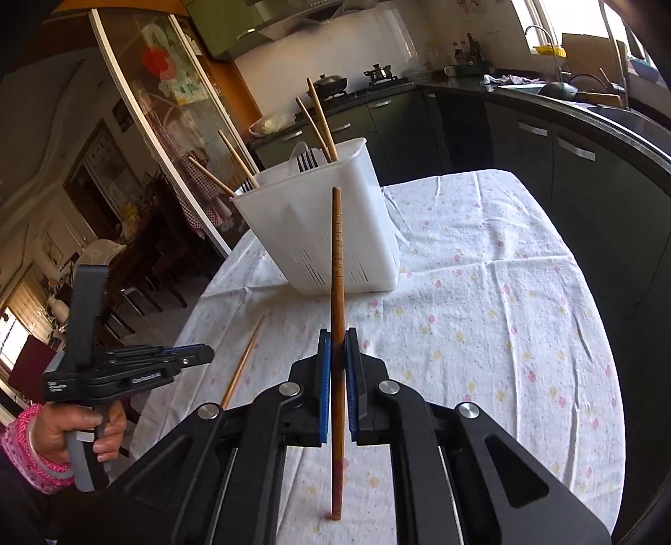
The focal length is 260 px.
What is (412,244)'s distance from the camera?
327 millimetres

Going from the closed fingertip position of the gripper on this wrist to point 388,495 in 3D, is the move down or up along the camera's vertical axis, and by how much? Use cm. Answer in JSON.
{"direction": "down", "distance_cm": 12.6}

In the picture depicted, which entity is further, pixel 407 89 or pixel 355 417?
pixel 407 89

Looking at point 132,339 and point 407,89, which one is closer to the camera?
point 407,89

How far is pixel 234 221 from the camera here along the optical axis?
136.7 centimetres

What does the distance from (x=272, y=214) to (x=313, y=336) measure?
0.451 feet

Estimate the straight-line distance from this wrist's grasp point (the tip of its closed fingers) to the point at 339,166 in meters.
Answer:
0.135

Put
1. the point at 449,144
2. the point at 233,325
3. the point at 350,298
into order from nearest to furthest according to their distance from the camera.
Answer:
the point at 350,298
the point at 233,325
the point at 449,144

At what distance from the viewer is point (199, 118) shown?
1.167 m

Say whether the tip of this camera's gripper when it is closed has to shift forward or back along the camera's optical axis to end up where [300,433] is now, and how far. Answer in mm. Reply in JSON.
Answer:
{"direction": "back", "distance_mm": 63}

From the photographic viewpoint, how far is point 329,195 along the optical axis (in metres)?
0.209

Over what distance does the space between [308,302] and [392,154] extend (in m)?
1.694

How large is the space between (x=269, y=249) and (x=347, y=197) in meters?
0.120

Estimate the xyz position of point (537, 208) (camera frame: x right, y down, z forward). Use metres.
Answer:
(0.291, -0.098, 0.274)

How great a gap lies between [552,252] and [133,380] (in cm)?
41.7

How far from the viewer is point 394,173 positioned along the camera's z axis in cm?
178.5

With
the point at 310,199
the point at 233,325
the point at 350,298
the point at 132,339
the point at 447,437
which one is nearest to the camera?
the point at 447,437

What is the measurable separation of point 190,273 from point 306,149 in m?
2.612

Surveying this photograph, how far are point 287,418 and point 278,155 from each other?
75.64 inches

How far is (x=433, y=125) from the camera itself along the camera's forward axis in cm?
144.1

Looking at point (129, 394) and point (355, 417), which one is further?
point (129, 394)

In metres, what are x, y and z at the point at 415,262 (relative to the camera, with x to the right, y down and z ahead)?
(0.098, -0.018, 0.299)

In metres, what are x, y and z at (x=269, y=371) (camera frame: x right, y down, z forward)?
(-0.071, 0.105, 0.269)

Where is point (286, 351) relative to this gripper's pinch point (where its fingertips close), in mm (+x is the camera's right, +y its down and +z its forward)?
(-54, 48, 152)

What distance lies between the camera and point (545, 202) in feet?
1.809

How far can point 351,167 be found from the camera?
0.618 ft

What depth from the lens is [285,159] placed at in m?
1.736
